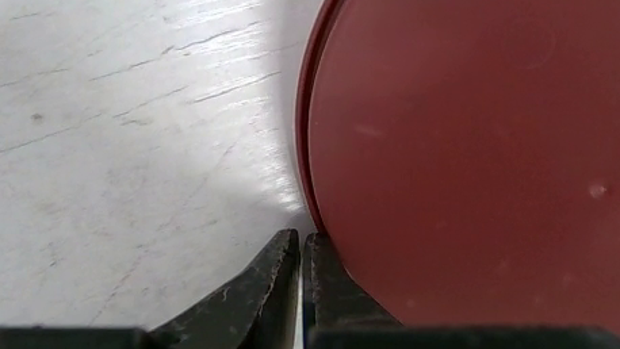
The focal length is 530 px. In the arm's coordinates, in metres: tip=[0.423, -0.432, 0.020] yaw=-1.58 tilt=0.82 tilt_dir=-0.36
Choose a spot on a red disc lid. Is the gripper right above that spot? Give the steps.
Red disc lid: pixel (534, 64)
Going straight down, the gripper lands at: (298, 242)
Error right in the image ≈ 0.028 m
Error up in the image ≈ 0.045 m
Image right, in the arm's axes = (cos(yaw), sin(yaw)) = (cos(-1.58), sin(-1.58)) = (-0.009, -1.000)
Image up, in the arm's axes = (-sin(yaw), cos(yaw)) = (1.000, -0.009)
Move = error right * image right + error up * image up = 0.028 * (-0.009, -1.000) + 0.045 * (1.000, -0.009) = (0.045, -0.028) m
Goal = tip + move = (0.423, -0.432) + (0.045, -0.028) = (0.468, -0.460) m
Length of the move = sqrt(0.045^2 + (-0.028)^2) = 0.053 m
Lined up (within 0.02 m)? 0.053 >= 0.02, so no
